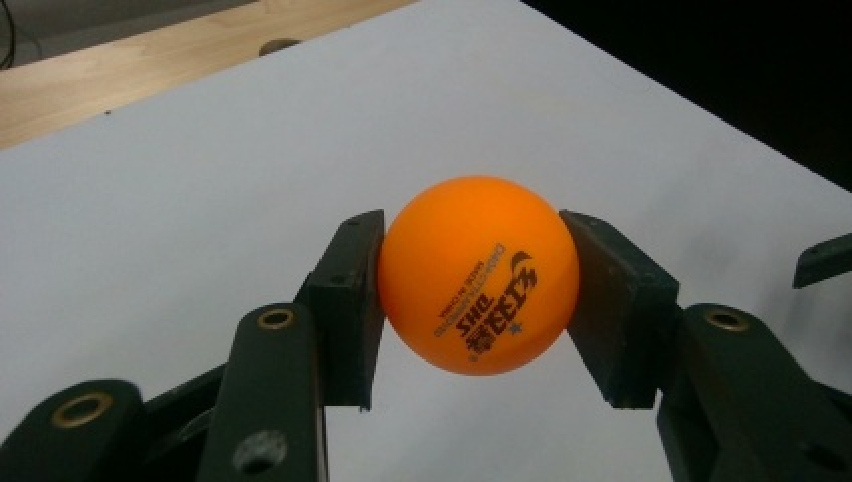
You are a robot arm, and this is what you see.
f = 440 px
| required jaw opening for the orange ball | 1.6 inches |
